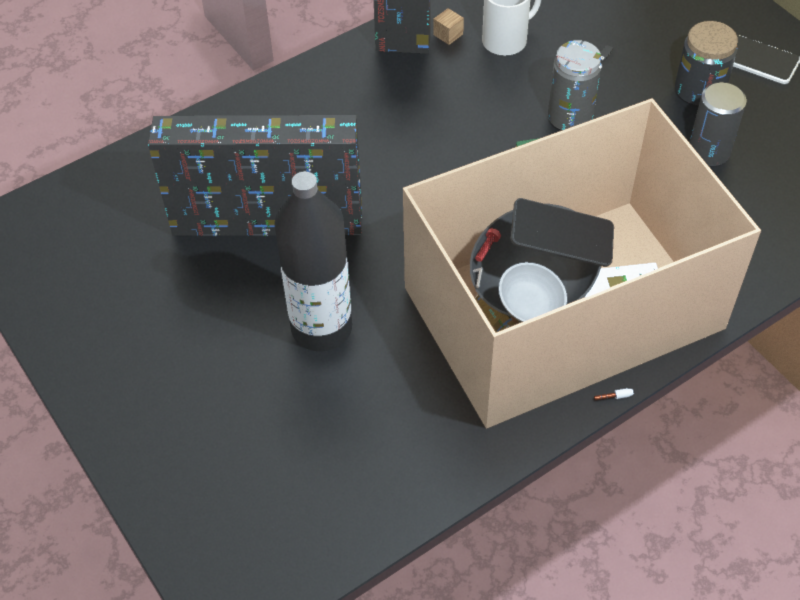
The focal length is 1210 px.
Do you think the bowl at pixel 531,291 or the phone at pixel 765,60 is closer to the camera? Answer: The bowl.
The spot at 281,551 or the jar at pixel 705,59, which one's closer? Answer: The spot at 281,551.
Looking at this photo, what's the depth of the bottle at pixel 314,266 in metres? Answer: ~1.54 meters.
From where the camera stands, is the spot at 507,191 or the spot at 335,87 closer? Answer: The spot at 507,191.
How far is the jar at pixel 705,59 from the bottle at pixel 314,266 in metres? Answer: ~0.76 meters.
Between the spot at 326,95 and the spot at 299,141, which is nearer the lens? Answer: The spot at 299,141.
